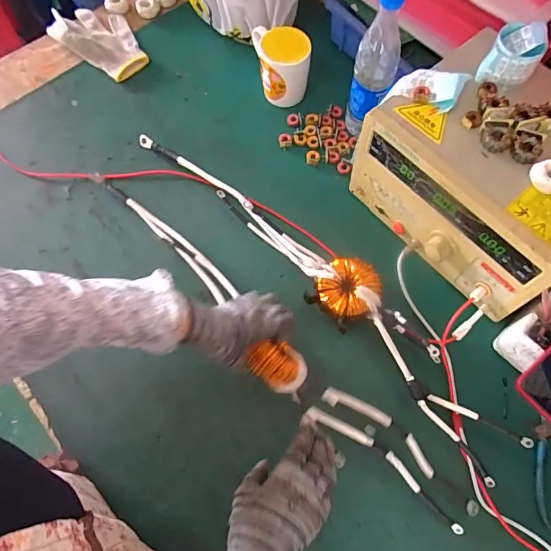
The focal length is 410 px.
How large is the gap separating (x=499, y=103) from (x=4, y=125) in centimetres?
80.2

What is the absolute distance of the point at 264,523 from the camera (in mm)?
352

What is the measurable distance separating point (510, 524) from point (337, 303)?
0.371m

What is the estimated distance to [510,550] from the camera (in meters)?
0.476

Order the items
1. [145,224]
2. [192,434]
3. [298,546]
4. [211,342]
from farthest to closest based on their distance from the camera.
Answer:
1. [145,224]
2. [192,434]
3. [211,342]
4. [298,546]

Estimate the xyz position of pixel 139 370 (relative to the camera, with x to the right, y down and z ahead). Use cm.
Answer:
(-19.4, 13.9, 58.6)

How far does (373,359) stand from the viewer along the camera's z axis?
1.921ft

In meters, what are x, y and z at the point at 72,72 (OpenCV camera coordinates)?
(-0.373, -0.366, 0.831)

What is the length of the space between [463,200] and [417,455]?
1.087 ft

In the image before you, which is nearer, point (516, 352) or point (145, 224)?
point (516, 352)

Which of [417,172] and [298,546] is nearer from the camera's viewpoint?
[298,546]

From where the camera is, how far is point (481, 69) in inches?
22.81

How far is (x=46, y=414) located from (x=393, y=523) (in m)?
0.500

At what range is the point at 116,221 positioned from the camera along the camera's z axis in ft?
2.291

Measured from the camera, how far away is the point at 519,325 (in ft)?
1.813

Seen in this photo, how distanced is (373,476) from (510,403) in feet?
0.772

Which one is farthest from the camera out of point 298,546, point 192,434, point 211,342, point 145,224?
point 145,224

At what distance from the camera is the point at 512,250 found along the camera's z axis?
0.513 meters

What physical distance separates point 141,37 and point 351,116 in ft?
1.443

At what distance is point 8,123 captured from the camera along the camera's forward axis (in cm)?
79.0

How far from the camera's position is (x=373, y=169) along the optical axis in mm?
632

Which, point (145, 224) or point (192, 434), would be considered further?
point (145, 224)

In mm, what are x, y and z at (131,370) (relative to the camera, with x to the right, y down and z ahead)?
(-205, 139, 587)
